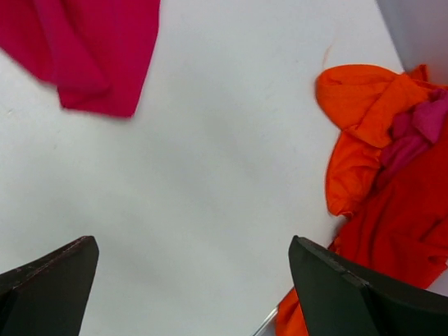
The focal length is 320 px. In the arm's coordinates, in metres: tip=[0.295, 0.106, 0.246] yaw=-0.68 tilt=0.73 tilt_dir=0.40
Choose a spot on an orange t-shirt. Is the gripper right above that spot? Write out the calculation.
Orange t-shirt: pixel (358, 123)
Where the gripper would land: (110, 170)
Error right in the image ~ 0.373 m
Error up in the image ~ 0.048 m
Image right, in the arm's axes = (cos(yaw), sin(yaw)) = (cos(-0.68), sin(-0.68)) = (0.778, -0.629)
Image up, in the arm's axes = (-sin(yaw), cos(yaw)) = (0.629, 0.778)
Move = error right * image right + error up * image up = 0.373 * (0.778, -0.629) + 0.048 * (0.629, 0.778) = (0.320, -0.197) m
Target = tip + move = (0.295, 0.106) + (0.320, -0.197) = (0.615, -0.091) m
Length of the move = sqrt(0.320**2 + (-0.197)**2) = 0.376 m
Lined up (within 0.02 m)? 0.376 >= 0.02, so no
